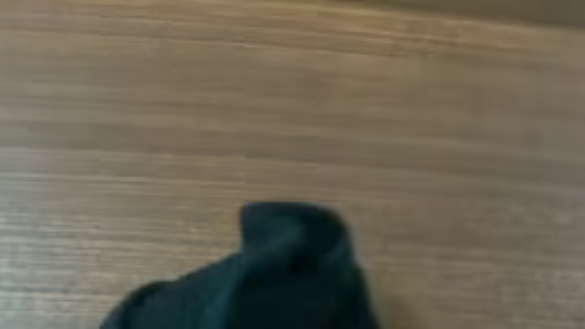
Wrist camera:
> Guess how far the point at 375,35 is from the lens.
I'd say 41.2cm.
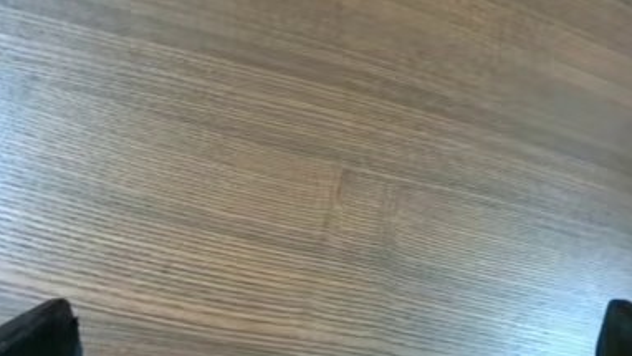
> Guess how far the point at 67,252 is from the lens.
I'd say 26.1cm.
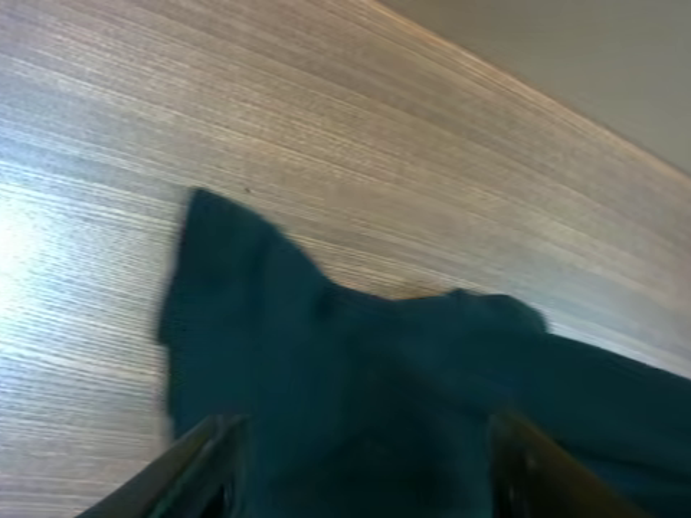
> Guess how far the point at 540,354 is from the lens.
I'd say 40.3cm.
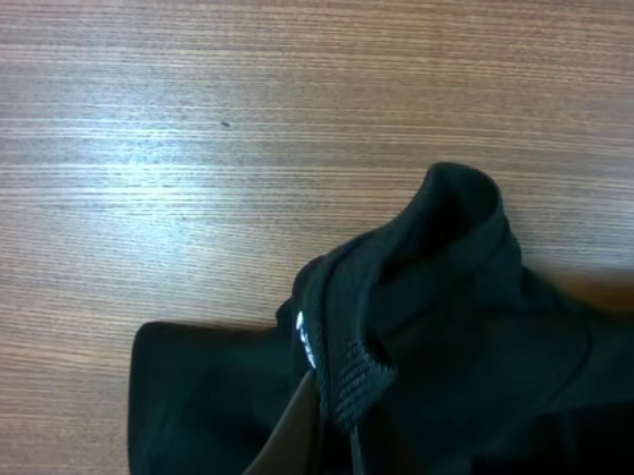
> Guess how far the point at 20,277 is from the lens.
I'd say 27.1cm.
